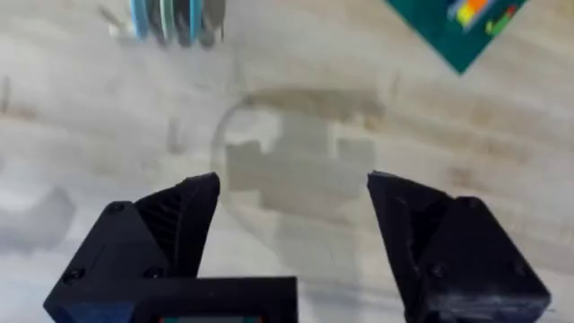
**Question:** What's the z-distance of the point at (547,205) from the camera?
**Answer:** 48.3 centimetres

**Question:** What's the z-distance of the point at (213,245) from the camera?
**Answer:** 43.0 centimetres

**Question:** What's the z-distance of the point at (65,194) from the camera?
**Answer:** 40.2 centimetres

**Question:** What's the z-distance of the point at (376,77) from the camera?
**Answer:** 43.4 centimetres

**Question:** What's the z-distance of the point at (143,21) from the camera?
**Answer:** 30.4 centimetres

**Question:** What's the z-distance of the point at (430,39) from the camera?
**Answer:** 43.6 centimetres

